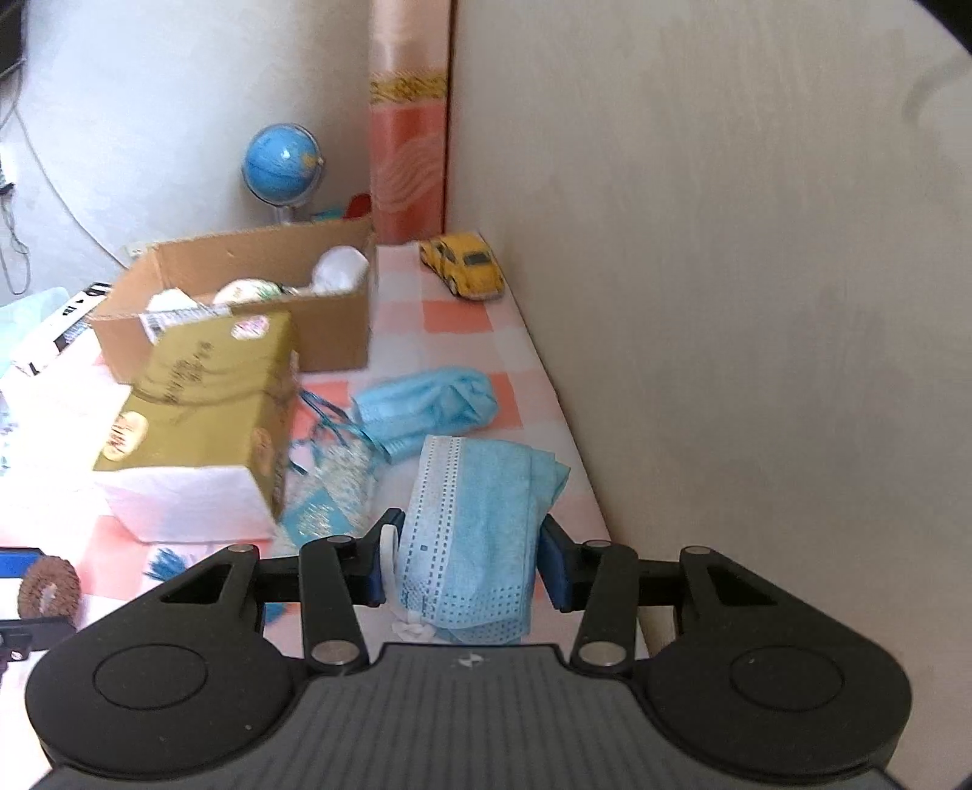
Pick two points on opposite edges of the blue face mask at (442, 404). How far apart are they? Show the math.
Real size ≈ 7.8 cm
Opposite edges: (363, 431), (491, 388)
Size in pixels = √((491 - 363)² + (431 - 388)²) = 135 px
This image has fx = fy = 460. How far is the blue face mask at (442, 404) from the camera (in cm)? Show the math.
Distance from the camera = focal length · real size / size in pixels = 460 · 7.8 / 135 = 26.6 cm
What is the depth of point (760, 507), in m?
0.127
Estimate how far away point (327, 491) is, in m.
0.211
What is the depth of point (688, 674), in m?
0.049
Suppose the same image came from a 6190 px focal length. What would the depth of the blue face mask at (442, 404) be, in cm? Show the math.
Distance from the camera = focal length · real size / size in pixels = 6190 · 7.8 / 135 = 357.6 cm
